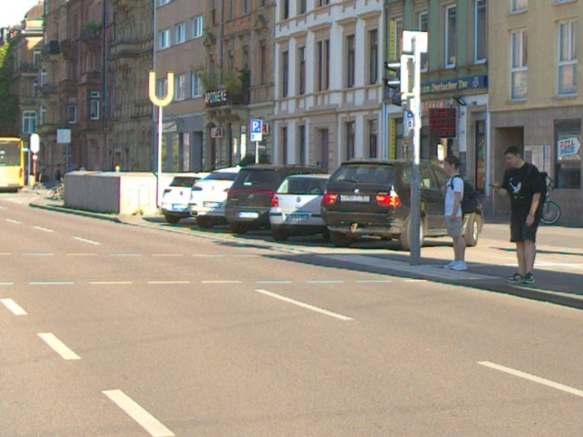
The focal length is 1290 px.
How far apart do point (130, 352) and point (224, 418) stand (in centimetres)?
290

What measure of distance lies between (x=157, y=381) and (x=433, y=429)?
7.89 feet

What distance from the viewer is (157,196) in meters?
43.3

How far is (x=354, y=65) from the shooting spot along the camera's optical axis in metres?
54.6

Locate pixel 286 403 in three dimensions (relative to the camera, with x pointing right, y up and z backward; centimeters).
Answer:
(-3, -112, -840)

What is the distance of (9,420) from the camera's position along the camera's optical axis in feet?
26.2

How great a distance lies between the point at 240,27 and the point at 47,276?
53648 mm

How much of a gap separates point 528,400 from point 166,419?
2.38 metres

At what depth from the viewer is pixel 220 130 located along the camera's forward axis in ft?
238

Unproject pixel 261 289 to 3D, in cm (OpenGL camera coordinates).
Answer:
(-36, -82, -1611)

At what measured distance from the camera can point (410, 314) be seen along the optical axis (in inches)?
533

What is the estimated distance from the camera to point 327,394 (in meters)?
8.76

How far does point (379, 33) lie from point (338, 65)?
15.5 ft

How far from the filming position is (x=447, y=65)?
4621 cm

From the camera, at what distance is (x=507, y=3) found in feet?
134

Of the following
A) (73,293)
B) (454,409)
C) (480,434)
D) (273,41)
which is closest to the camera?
(480,434)

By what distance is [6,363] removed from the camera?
10.0 meters

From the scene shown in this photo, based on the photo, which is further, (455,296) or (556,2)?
(556,2)

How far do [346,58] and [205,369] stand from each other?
46335mm

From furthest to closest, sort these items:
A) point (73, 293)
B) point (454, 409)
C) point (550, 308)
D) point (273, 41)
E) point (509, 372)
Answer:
point (273, 41) → point (73, 293) → point (550, 308) → point (509, 372) → point (454, 409)

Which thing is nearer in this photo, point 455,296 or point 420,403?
point 420,403

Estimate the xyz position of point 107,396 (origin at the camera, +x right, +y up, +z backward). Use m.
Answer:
(-1.17, -1.09, -8.64)

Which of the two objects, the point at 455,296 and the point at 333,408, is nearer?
the point at 333,408
